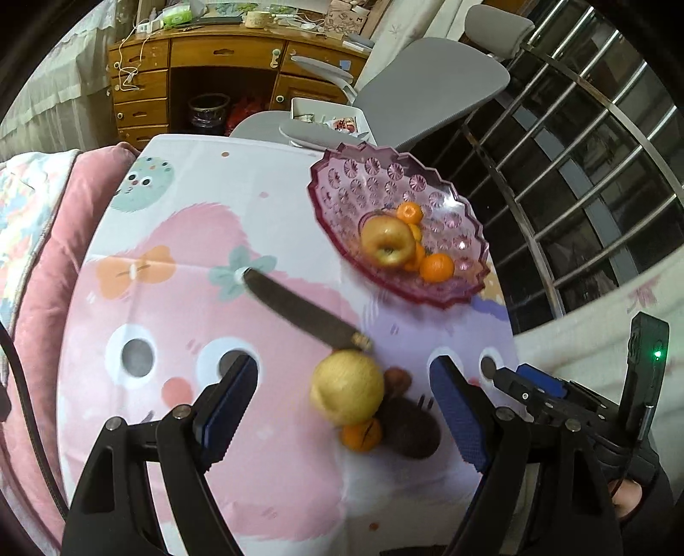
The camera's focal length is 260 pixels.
Along the camera's viewing axis, the small orange @ (438, 267) is 30.7 centimetres out.
The apple @ (388, 242) is approximately 6.2 centimetres in width.
